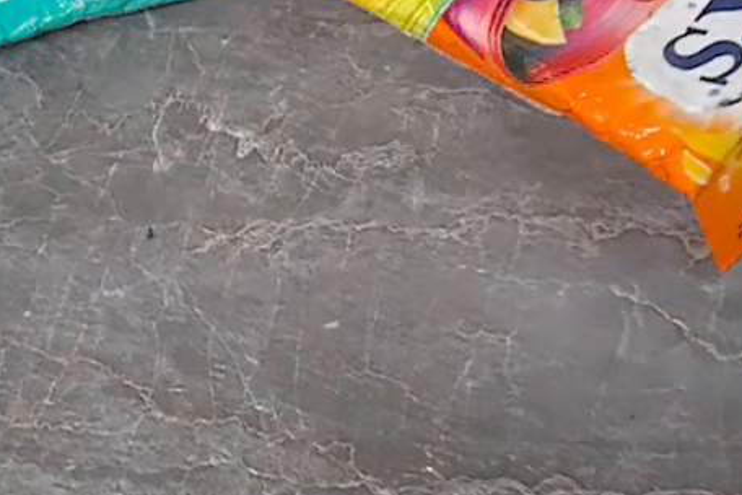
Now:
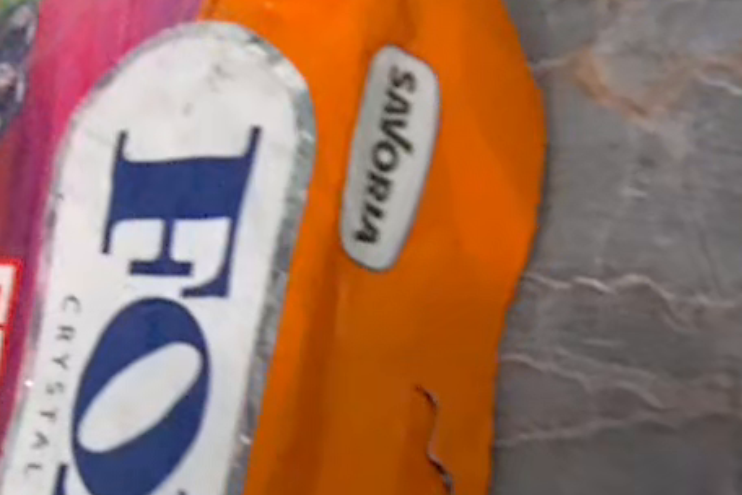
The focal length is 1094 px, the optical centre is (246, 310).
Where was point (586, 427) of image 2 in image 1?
out of view
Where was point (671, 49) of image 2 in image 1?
out of view
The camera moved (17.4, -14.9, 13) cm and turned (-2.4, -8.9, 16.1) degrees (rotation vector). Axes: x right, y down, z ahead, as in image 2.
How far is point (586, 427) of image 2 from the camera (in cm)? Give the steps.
In image 1: out of view, so can't triangulate
Depth ≈ 11.9 cm
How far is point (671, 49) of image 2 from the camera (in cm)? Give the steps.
In image 1: out of view, so can't triangulate
Depth ≈ 13.1 cm
